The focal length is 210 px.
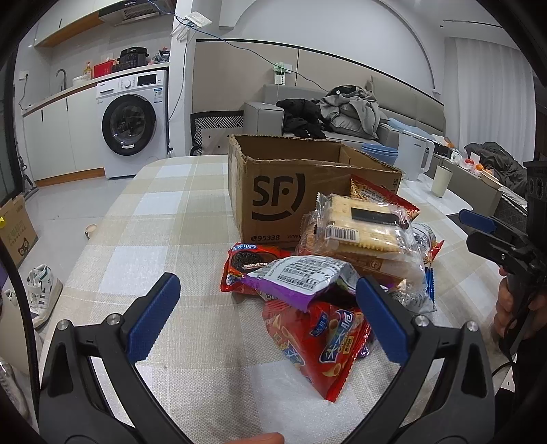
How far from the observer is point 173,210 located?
32.3cm

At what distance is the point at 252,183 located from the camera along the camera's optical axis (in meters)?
0.202

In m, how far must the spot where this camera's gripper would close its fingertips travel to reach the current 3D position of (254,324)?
0.081

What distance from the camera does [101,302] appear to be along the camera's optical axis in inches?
6.27

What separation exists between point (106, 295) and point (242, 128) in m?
2.400

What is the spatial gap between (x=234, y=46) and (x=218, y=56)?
8.32 inches

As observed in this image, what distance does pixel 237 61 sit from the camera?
1851mm

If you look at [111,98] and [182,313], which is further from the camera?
[111,98]

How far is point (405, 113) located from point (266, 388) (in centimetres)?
335.7

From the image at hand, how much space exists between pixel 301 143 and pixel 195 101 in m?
2.230

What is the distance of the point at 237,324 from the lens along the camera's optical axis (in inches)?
6.85

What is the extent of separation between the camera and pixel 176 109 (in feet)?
4.936

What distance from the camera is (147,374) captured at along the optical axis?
113 mm

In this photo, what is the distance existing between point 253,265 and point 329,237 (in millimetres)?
80

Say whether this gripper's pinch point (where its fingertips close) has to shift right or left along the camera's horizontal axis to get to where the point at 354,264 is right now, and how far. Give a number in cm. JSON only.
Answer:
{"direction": "right", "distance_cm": 6.8}

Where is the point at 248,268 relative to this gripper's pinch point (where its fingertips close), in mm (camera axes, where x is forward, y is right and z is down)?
(62, -18, 15)

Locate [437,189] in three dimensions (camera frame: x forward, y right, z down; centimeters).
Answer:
(75.8, 80.7, -12.3)

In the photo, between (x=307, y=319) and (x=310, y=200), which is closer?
(x=307, y=319)

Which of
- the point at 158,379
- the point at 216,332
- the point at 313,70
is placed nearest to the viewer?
the point at 158,379

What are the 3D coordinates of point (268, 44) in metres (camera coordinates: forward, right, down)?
(1.778, 0.009, -1.904)

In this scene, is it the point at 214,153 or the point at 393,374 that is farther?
the point at 214,153

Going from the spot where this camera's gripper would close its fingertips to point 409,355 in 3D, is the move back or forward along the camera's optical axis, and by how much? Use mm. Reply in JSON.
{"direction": "back", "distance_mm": 82}

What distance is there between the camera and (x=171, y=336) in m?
0.151

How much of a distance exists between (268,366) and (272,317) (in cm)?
4.5

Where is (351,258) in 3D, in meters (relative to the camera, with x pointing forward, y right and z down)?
(0.153, 0.065, 0.034)

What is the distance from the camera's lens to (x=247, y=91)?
2069 mm

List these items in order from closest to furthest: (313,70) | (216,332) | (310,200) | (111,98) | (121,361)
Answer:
(121,361), (216,332), (310,200), (111,98), (313,70)
